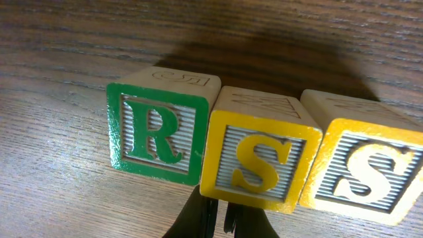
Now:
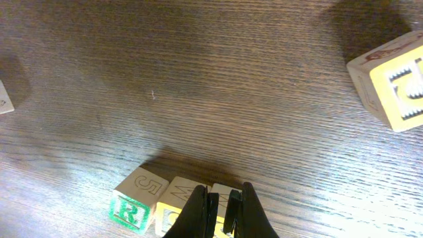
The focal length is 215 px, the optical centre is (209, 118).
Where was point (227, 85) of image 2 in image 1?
out of view
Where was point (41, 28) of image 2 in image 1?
out of view
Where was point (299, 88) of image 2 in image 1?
out of view
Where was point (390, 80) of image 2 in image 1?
out of view
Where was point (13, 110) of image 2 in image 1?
out of view
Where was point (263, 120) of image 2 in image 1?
out of view
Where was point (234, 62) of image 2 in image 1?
out of view
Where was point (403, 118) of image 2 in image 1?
out of view
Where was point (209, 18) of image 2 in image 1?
out of view
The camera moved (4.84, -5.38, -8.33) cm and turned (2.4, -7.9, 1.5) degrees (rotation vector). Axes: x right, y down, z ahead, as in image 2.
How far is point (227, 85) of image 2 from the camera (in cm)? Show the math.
Same point in image 1: out of view, so can't triangulate
Depth ≈ 13.4 cm
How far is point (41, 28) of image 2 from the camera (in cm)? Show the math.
Same point in image 1: out of view, so can't triangulate
Depth ≈ 15.7 cm
